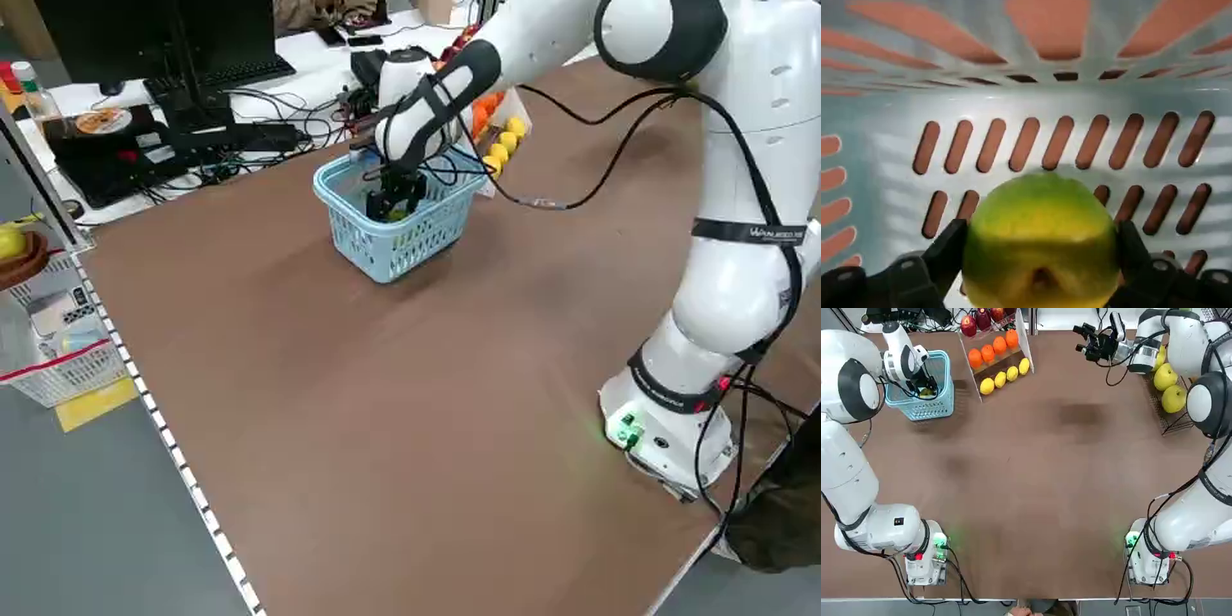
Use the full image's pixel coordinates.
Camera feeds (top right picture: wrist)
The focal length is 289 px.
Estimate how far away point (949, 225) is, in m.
0.13
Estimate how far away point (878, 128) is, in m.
0.18
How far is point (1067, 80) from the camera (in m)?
0.15
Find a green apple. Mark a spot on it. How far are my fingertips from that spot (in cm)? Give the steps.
Where the fingertips would meet: at (1044, 227), depth ≈ 15.6 cm
Green apple: at (1040, 212), depth ≈ 12.6 cm
Ahead = object depth - fingertip depth = 12.6 - 15.6 = -3.0 cm
Right of the fingertips ≈ 0.0 cm
Down from the fingertips ≈ -1.6 cm
Distance = √(ahead² + right² + down²) = √((-3.0)² + 0.0² + (-1.6)²) = 3.4 cm
